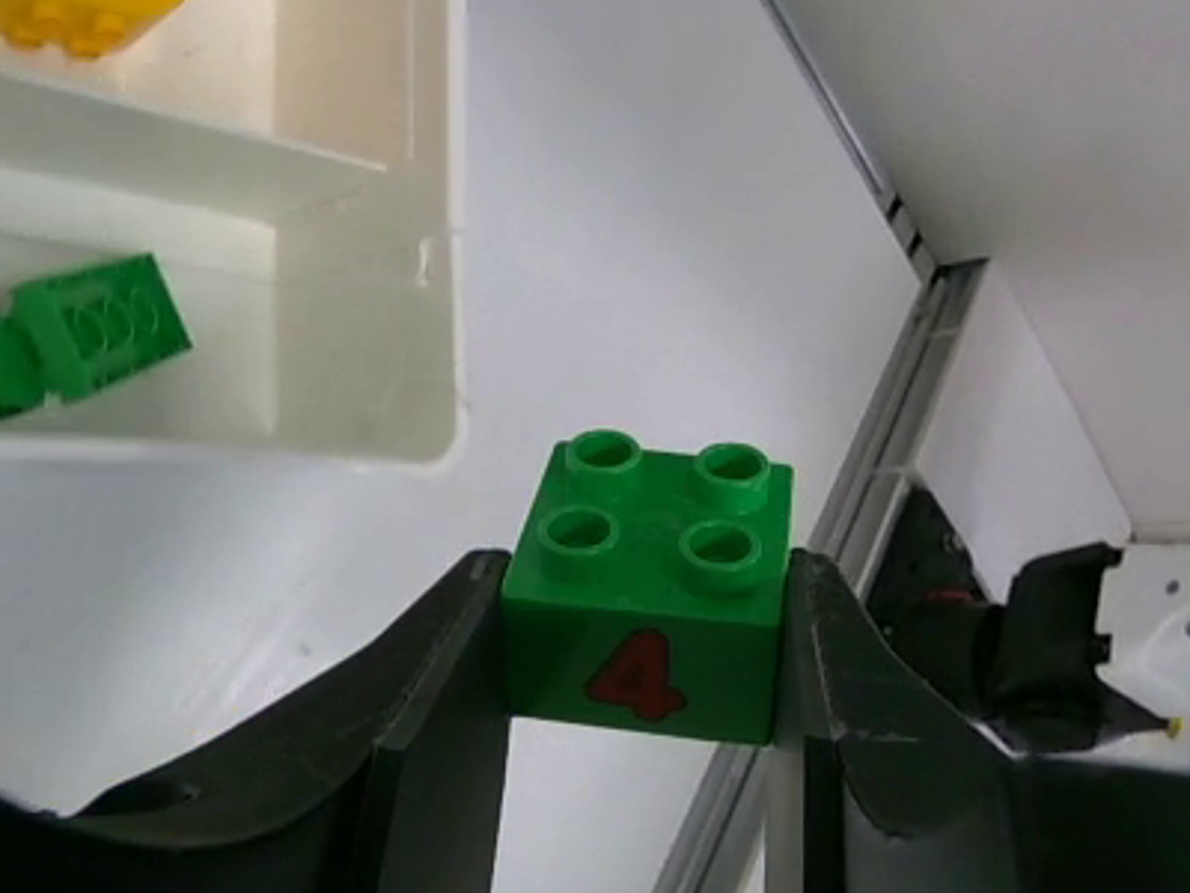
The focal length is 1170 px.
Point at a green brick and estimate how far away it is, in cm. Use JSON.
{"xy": [644, 590], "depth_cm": 12.8}
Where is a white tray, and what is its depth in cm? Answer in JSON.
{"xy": [266, 147], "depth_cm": 31.9}
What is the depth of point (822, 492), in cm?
61.4
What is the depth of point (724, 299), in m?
0.568
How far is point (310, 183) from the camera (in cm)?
34.7
